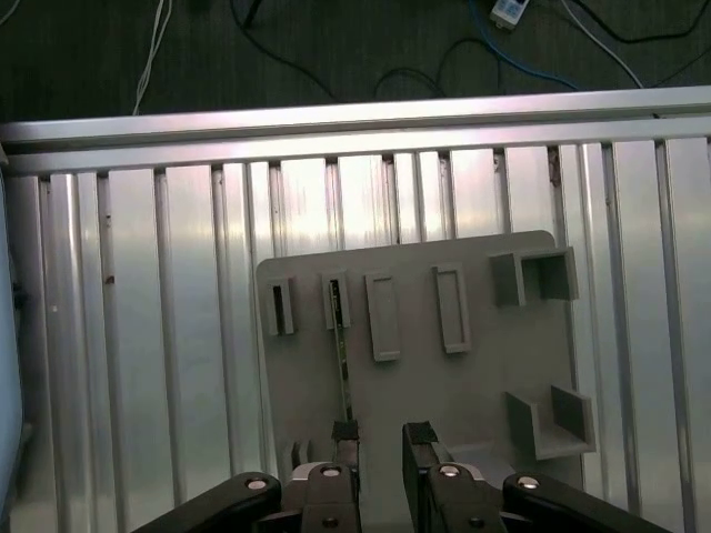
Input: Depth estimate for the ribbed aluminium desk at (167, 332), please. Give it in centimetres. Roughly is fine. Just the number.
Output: 30
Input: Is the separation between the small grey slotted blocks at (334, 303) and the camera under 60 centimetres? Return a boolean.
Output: true
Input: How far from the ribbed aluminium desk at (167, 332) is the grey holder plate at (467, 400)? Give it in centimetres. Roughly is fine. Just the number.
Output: 21
